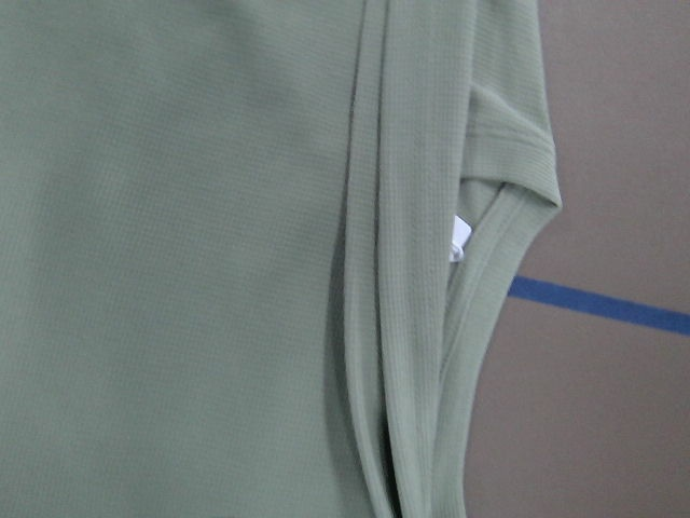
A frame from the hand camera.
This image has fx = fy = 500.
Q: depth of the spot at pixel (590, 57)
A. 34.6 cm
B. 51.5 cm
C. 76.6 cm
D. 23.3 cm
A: D
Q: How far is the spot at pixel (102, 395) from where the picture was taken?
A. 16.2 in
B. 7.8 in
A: B
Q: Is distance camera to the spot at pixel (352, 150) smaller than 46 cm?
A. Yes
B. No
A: A
